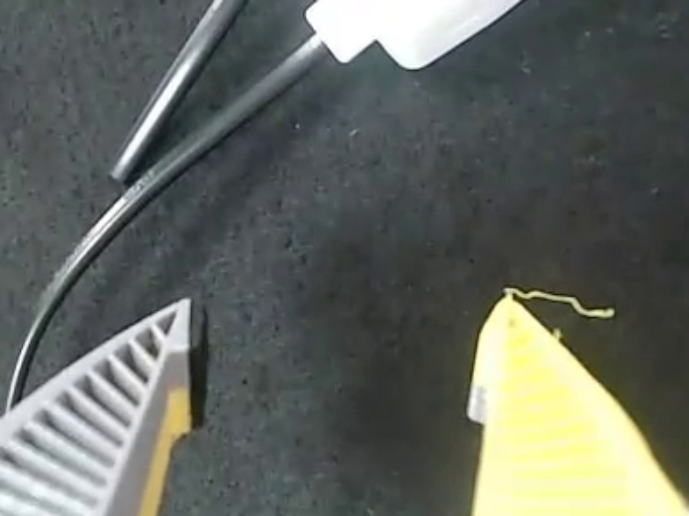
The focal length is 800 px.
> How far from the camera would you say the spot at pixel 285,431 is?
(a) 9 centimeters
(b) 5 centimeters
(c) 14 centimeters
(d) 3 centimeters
(c)
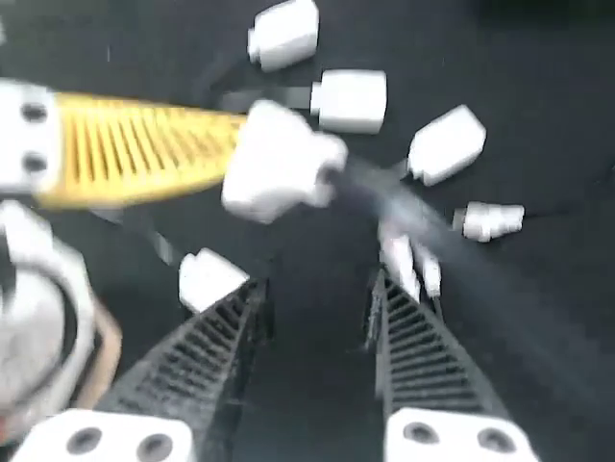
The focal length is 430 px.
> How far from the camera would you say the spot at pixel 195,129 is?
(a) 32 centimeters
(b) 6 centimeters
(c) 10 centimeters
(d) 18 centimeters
(c)
